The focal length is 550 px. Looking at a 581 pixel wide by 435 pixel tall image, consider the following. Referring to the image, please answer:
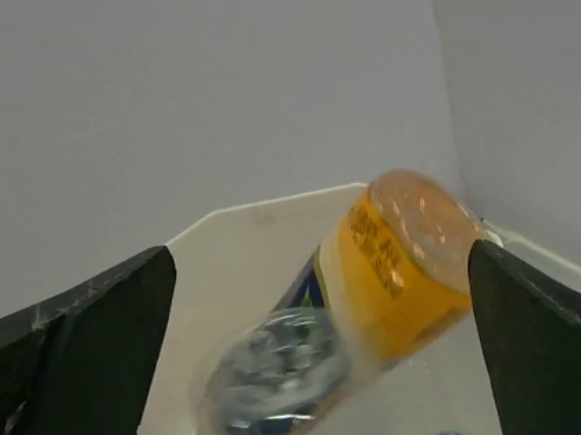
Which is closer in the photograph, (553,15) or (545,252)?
(553,15)

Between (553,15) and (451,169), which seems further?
(451,169)

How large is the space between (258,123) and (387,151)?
161 mm

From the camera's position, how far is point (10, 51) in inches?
15.35

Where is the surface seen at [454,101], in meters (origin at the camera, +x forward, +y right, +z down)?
(0.609, 0.188, -0.133)

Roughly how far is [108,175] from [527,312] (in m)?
0.409

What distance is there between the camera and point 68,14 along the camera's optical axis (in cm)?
39.6

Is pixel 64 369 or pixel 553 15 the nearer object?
pixel 64 369

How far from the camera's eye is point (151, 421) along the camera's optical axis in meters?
0.308

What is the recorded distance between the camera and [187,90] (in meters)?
0.459

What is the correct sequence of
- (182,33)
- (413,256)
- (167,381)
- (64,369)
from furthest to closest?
(182,33)
(167,381)
(413,256)
(64,369)

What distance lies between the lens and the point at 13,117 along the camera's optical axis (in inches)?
16.07

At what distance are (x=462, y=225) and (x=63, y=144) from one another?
331mm

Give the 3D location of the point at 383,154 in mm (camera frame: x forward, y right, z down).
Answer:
(587, 101, -69)

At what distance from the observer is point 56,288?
18.75 inches

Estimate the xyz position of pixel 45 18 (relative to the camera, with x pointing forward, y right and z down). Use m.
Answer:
(0.391, -0.172, -0.140)

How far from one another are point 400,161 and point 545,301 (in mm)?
519

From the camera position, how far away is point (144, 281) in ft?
0.438

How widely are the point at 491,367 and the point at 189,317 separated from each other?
0.210m

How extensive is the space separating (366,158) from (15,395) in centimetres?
51.6

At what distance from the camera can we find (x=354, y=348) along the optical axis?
23.0 centimetres

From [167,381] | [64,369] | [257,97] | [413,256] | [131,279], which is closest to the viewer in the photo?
[64,369]

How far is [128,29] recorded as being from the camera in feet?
1.372
